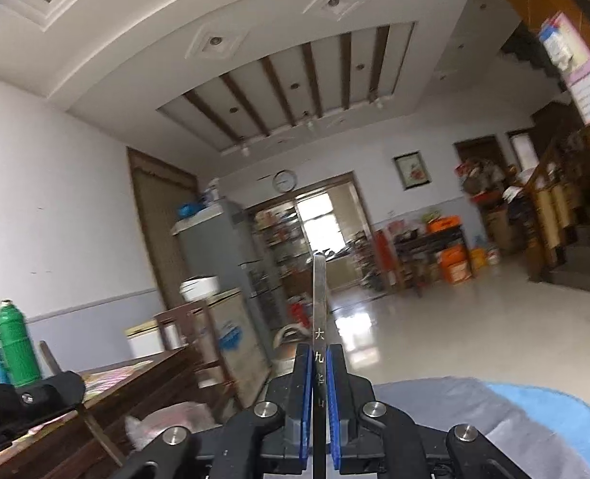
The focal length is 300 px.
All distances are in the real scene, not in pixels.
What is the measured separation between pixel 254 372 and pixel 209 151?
298.5 centimetres

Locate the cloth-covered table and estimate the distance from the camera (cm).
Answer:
[479,415], 35.9 cm

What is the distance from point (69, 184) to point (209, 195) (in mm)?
1660

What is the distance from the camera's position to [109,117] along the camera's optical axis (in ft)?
7.208

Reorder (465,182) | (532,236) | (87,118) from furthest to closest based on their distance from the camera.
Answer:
(465,182) → (532,236) → (87,118)

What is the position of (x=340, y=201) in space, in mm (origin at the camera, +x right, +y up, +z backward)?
(749, 650, -4894)

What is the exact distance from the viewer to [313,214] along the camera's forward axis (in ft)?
16.254

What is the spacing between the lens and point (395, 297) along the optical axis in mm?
4114

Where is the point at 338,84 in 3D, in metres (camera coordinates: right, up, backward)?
(0.521, 2.008, -3.392)

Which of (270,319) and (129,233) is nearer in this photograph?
(129,233)

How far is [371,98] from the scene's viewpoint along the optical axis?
389.6 centimetres

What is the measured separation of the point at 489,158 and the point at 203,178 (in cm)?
488.6

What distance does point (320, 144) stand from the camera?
4792 mm

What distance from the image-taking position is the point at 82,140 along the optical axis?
1947mm

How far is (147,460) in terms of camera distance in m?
0.054

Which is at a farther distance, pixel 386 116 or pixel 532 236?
pixel 386 116

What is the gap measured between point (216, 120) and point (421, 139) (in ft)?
10.895

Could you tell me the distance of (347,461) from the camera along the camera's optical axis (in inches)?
2.35
